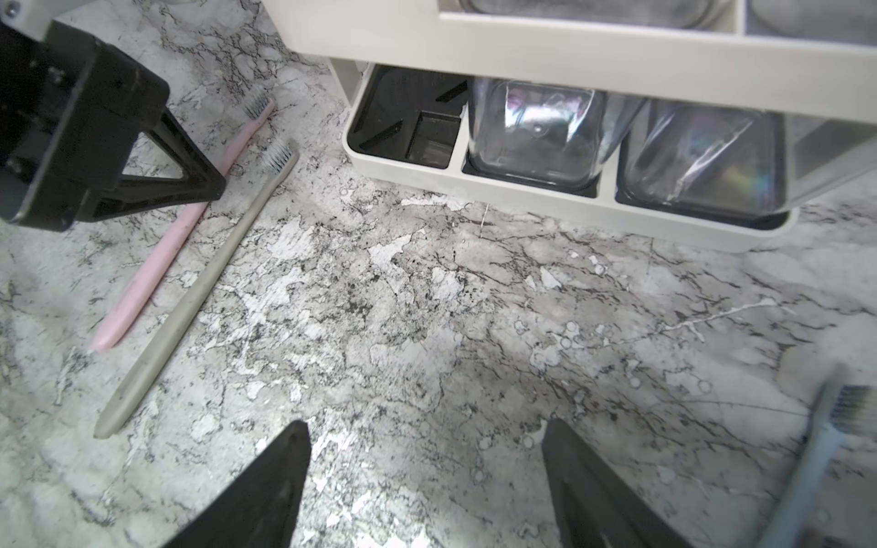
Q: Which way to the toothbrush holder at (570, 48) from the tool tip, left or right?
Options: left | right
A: right
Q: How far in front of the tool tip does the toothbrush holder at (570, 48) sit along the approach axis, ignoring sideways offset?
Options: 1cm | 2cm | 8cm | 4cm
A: 4cm
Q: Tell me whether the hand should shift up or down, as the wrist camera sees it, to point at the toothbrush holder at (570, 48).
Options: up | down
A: up
